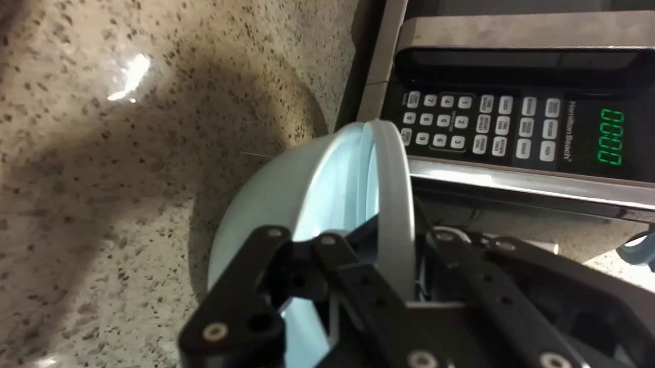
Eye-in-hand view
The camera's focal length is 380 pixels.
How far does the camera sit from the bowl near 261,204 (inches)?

About 7.3 in.

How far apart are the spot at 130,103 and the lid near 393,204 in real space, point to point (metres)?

About 0.122 m.

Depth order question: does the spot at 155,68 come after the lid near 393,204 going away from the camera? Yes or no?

Yes.

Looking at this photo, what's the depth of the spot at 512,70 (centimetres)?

About 30.0 cm.

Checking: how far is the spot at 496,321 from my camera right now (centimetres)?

About 8.3 cm.

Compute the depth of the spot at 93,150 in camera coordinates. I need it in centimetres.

About 15.3 cm.

